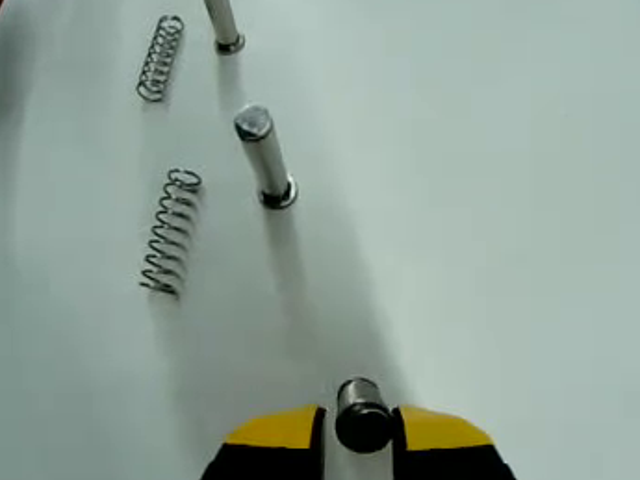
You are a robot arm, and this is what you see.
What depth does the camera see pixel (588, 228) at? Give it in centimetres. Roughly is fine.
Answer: Seen from the camera, pixel (588, 228) lies at a depth of 16 centimetres.
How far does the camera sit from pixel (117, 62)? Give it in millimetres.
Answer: Measured from the camera, pixel (117, 62) is 190 millimetres away.
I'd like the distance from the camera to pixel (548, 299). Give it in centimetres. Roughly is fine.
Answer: From the lens, pixel (548, 299) is about 15 centimetres away.
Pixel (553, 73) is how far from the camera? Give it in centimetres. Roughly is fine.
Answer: Pixel (553, 73) appears at a camera distance of 18 centimetres.
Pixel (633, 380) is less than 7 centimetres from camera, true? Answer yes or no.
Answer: No.
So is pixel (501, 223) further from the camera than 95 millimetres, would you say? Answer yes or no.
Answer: Yes.
